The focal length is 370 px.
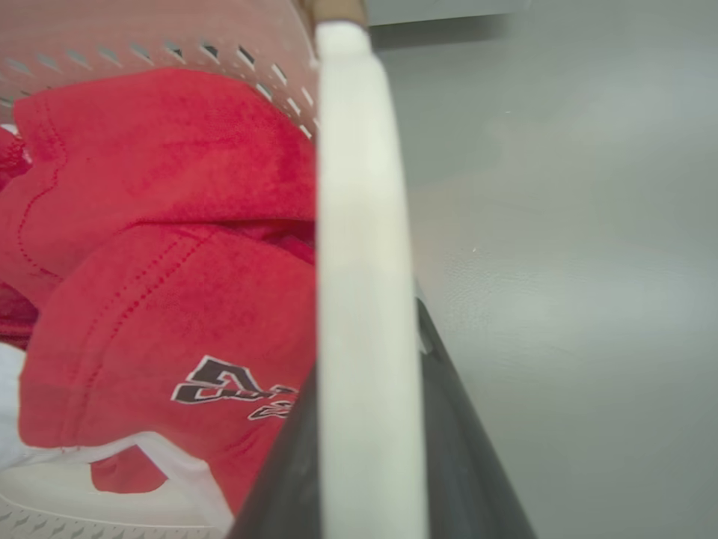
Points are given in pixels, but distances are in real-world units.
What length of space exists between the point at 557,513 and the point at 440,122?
0.229m

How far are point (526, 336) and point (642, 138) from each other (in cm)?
12.9

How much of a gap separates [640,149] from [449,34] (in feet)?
0.430

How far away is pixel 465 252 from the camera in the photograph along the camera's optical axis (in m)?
0.209

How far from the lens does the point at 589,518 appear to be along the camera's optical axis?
17.2 centimetres

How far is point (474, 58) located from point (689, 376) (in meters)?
0.217

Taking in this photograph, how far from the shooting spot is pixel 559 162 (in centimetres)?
20.3

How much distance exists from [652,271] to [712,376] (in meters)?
0.064

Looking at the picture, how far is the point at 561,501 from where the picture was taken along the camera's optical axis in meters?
0.176

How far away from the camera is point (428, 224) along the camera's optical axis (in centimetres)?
21.6

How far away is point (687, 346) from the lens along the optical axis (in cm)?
17.5

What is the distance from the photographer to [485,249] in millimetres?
207

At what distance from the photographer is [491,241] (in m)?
0.206

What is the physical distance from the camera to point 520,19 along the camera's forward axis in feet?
0.722

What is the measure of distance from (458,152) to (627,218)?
0.334 ft

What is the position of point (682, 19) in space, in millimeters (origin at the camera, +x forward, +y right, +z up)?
(199, 187, 146)

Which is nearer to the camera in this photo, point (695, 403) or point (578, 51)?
point (695, 403)

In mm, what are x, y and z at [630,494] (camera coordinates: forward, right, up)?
(170, 143, -119)

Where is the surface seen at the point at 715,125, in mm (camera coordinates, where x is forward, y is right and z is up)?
(187, 198, 82)
